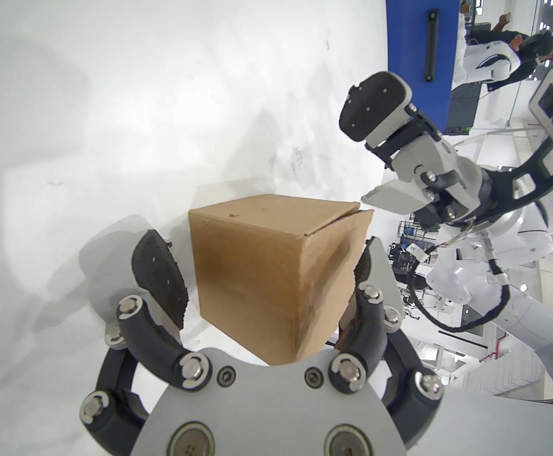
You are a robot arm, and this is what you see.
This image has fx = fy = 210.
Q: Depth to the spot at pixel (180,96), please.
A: 10.7 cm
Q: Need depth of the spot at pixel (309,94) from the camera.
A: 20.6 cm
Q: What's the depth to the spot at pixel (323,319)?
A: 11.8 cm
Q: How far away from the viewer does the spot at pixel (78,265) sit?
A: 8.7 cm
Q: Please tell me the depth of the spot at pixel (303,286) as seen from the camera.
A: 8.8 cm
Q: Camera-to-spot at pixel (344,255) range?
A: 11.7 cm
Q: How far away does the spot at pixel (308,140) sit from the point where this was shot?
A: 22.1 cm
